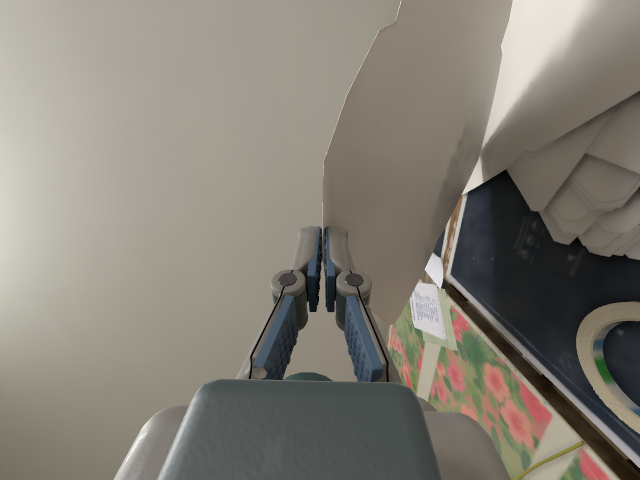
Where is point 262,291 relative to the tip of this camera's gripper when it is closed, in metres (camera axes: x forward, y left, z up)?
(0.702, 0.202, -0.170)

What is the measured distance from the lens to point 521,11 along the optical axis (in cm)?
25.9

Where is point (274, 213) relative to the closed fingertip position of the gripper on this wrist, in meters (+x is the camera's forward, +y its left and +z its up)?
(0.599, 0.141, 0.091)

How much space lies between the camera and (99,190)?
0.68m

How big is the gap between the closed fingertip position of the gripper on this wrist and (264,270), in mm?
703

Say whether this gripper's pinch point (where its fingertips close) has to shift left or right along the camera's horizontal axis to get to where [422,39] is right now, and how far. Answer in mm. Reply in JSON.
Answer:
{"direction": "right", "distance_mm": 64}

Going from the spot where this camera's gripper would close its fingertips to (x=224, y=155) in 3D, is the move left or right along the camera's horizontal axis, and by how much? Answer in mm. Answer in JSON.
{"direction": "left", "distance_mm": 266}

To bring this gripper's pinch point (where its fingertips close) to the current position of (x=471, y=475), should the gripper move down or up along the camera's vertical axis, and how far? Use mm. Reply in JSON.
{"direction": "down", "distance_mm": 30}

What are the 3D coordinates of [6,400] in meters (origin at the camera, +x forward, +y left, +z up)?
(0.968, 1.263, -0.647)

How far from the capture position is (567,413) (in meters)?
0.26

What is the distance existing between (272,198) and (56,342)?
968 mm

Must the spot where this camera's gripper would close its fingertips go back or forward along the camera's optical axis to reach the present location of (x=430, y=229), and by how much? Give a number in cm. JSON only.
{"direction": "forward", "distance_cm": 17.1}

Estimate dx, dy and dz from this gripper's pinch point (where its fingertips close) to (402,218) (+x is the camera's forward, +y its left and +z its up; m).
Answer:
(0.108, -0.082, 0.031)

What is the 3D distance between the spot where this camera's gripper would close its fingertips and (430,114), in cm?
15.6

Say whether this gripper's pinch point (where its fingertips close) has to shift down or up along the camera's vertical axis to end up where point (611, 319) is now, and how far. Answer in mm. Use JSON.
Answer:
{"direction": "down", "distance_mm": 56}

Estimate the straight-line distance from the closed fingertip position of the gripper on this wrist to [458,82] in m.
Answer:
0.20

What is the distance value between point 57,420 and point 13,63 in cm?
133.5

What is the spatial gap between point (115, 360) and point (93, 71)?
96.1cm

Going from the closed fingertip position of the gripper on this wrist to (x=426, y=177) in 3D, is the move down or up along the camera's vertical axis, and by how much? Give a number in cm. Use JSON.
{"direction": "up", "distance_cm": 7.3}

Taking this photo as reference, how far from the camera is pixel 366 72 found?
0.14 meters
